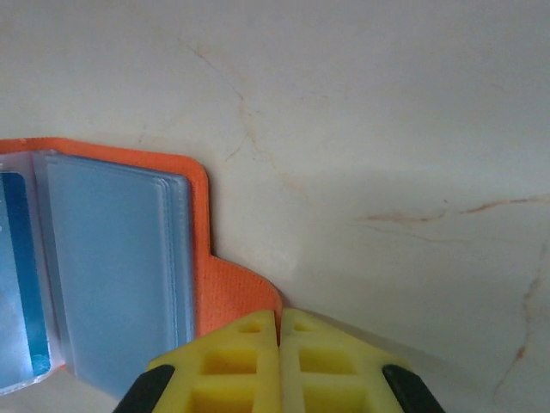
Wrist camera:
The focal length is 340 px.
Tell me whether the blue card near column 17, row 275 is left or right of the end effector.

Left!

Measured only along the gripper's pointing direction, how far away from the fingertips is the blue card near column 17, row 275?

Roughly 3 cm ahead of the tips.

